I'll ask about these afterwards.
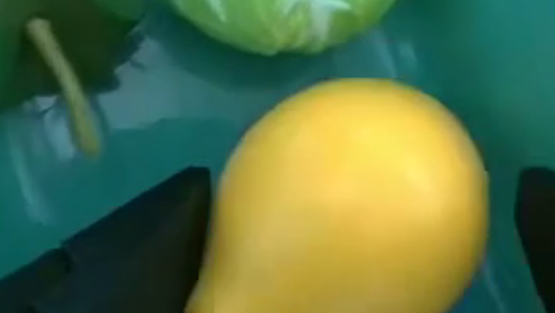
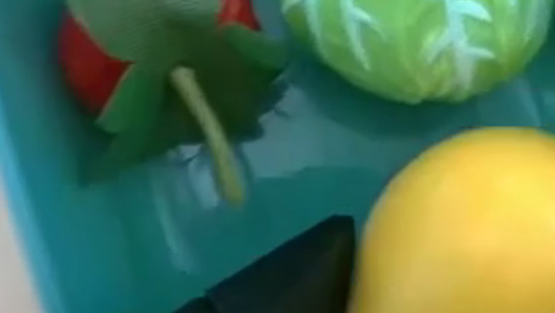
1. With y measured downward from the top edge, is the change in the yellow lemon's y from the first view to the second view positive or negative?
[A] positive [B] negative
[A]
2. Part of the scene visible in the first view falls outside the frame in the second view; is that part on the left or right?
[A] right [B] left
[A]
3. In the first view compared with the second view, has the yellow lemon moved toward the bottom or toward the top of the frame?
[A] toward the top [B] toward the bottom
[A]
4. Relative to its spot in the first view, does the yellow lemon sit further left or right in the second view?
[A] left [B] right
[B]
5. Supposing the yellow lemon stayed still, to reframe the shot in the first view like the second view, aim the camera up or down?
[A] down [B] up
[B]
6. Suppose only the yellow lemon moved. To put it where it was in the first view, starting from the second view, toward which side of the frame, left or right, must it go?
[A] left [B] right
[A]
